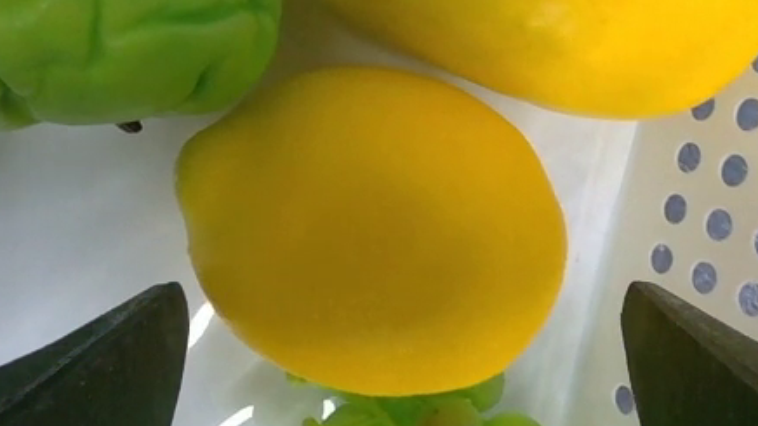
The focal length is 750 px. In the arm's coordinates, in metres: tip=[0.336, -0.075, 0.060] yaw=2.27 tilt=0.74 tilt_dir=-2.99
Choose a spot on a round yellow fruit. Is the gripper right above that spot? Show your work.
Round yellow fruit: at (367, 200)
Spot straight below the gripper: (404, 304)
Error right in the picture ~ -0.011 m
Error up in the picture ~ 0.025 m
Picture right, in the arm's axes = (cos(yaw), sin(yaw)) = (cos(2.27), sin(2.27)) = (-0.644, 0.765)
Picture up, in the arm's axes = (-sin(yaw), cos(yaw)) = (-0.765, -0.644)
Move = error right * picture right + error up * picture up = -0.011 * (-0.644, 0.765) + 0.025 * (-0.765, -0.644) = (-0.012, -0.025) m
Target = tip + move = (0.336, -0.075) + (-0.012, -0.025) = (0.324, -0.100) m
Distance to move = sqrt((-0.012)**2 + (-0.025)**2) = 0.028 m
Lined up (within 0.02 m)? 0.028 >= 0.02, so no
